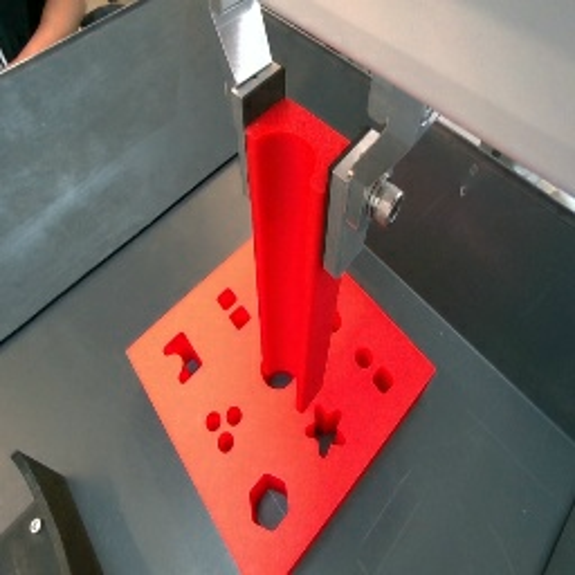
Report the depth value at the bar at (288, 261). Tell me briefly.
The camera is 0.161 metres from the bar at (288, 261).
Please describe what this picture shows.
Two metal gripper jaws hold an upright red channel-shaped piece over a flat red board with cut-out holes, on a dark grey surface.
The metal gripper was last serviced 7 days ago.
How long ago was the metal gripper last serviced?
7 days ago
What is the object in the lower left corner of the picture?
It is a dark, angled piece with a small, shiny screw in it.
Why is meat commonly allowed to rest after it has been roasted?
Resting allows the juices to settle within the meat, so that fewer are lost when it is carved.
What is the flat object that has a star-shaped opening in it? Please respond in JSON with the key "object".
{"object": "red board with cut-out holes"}
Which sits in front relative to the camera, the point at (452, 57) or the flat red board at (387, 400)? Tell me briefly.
That's the point at (452, 57).
